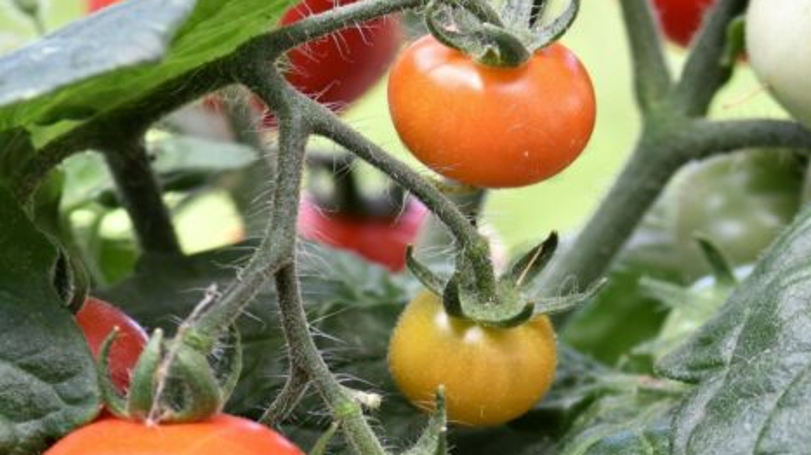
How far back from the lens is the tomato calyx at pixel (499, 23) (inches)? Approximately 9.2 in
